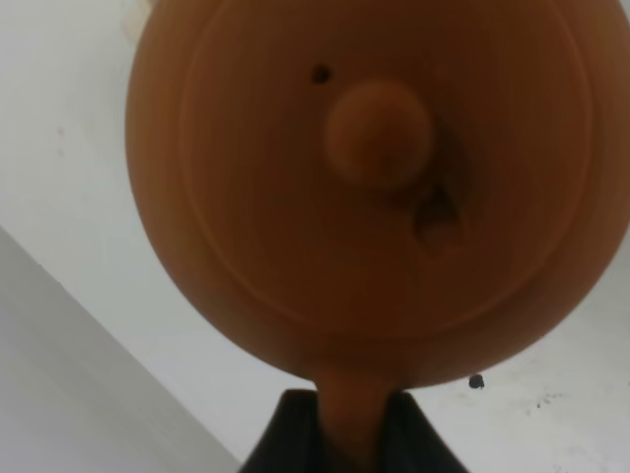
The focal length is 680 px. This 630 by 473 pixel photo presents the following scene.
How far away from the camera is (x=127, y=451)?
409 mm

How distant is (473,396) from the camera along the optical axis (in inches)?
10.31

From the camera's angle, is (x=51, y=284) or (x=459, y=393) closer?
(x=459, y=393)

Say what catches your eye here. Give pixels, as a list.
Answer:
- brown teapot (385,179)

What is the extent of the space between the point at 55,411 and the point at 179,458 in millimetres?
81

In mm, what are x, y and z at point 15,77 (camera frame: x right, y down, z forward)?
(-123, -65, 288)

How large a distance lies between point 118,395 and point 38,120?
7.32 inches

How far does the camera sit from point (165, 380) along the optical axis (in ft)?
1.301

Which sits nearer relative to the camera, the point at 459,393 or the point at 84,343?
the point at 459,393

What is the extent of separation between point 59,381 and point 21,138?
0.156 m

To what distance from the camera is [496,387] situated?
25.2 cm

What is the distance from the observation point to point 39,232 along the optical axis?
0.363 meters

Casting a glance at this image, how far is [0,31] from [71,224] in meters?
0.100

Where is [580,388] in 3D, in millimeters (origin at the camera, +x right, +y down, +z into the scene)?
(90, 52, 230)

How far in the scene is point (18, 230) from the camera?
375 mm

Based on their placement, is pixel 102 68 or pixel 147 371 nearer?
pixel 102 68

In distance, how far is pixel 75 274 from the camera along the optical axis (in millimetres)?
371

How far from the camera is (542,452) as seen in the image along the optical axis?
0.262m
